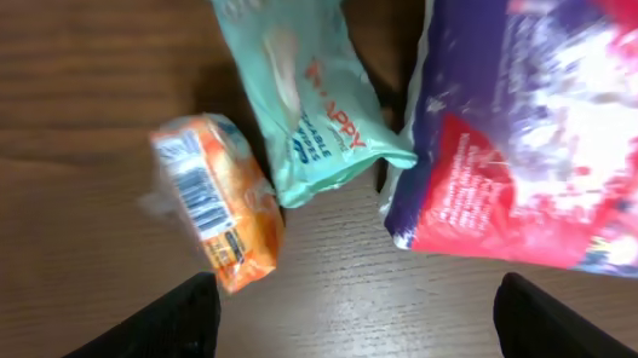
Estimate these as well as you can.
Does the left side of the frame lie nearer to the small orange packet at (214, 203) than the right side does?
yes
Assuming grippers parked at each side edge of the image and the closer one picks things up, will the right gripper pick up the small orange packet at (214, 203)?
no
